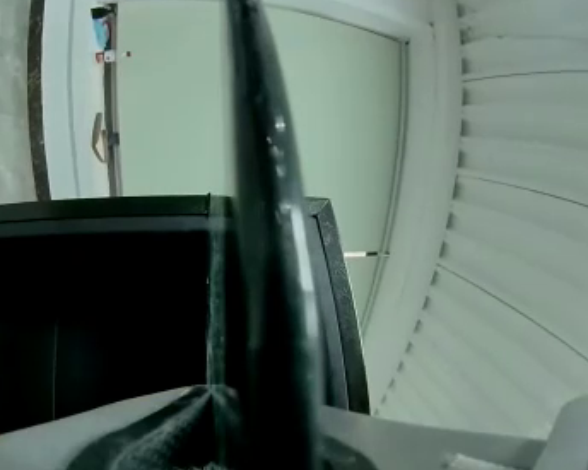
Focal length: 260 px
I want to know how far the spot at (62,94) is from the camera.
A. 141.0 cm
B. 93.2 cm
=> B
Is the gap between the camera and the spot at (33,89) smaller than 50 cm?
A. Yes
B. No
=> B
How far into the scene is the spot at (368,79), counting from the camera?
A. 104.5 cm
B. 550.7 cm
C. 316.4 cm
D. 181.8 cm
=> D
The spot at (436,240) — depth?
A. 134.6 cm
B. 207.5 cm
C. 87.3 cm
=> B
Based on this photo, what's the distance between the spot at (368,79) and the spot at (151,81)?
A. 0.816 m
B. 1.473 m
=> B
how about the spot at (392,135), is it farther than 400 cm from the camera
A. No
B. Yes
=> A
